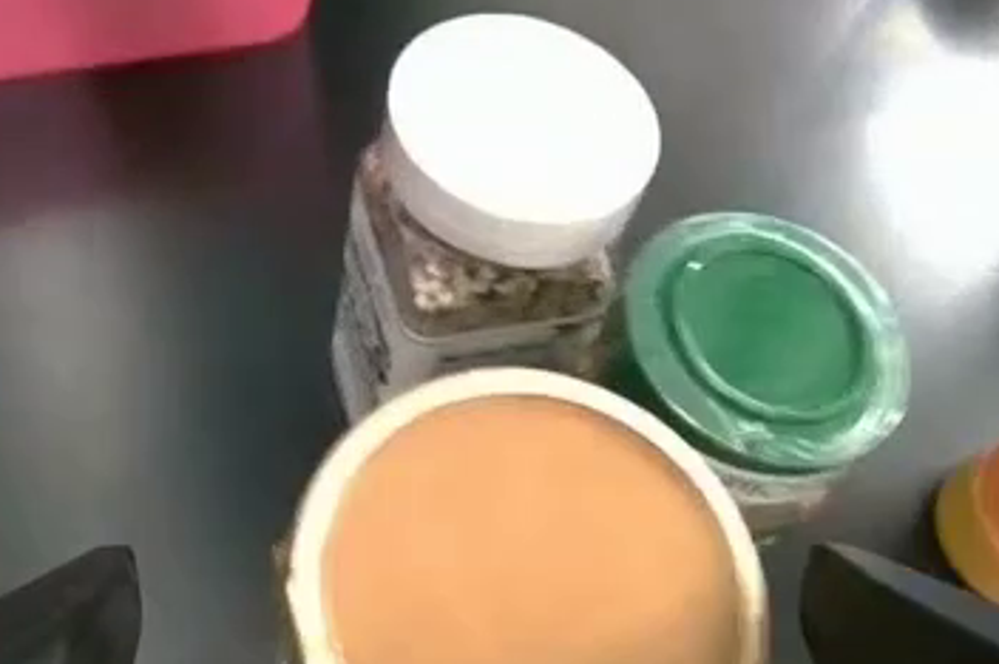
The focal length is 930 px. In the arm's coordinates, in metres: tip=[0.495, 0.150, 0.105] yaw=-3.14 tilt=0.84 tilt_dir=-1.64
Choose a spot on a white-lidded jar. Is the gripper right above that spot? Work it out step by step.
White-lidded jar: pixel (498, 202)
Spot straight below the gripper: (493, 597)
Offset right in the picture ~ 0.003 m
Offset up in the picture ~ 0.063 m
Picture right, in the arm's axes = (cos(yaw), sin(yaw)) = (cos(-3.14), sin(-3.14)) = (-1.000, -0.002)
Picture up, in the arm's axes = (-sin(yaw), cos(yaw)) = (0.002, -1.000)
Move = offset right * picture right + offset up * picture up = 0.003 * (-1.000, -0.002) + 0.063 * (0.002, -1.000) = (-0.003, -0.063) m
Target = tip + move = (0.495, 0.150) + (-0.003, -0.063) = (0.492, 0.087) m
Length of the move = sqrt((-0.003)**2 + (-0.063)**2) = 0.063 m
Lined up (within 0.02 m)? 0.063 >= 0.02, so no
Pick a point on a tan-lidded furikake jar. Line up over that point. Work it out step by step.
Tan-lidded furikake jar: pixel (523, 614)
Spot straight below the gripper: (493, 597)
Offset right in the picture ~ 0.003 m
Offset up in the picture ~ -0.002 m
Picture right, in the arm's axes = (cos(yaw), sin(yaw)) = (cos(-3.14), sin(-3.14)) = (-1.000, -0.002)
Picture up, in the arm's axes = (-sin(yaw), cos(yaw)) = (0.002, -1.000)
Move = offset right * picture right + offset up * picture up = 0.003 * (-1.000, -0.002) + (-0.002) * (0.002, -1.000) = (-0.003, 0.002) m
Target = tip + move = (0.495, 0.150) + (-0.003, 0.002) = (0.492, 0.152) m
Length of the move = sqrt((-0.003)**2 + 0.002**2) = 0.004 m
Lined up before moving (within 0.02 m)? 0.004 < 0.02, so yes
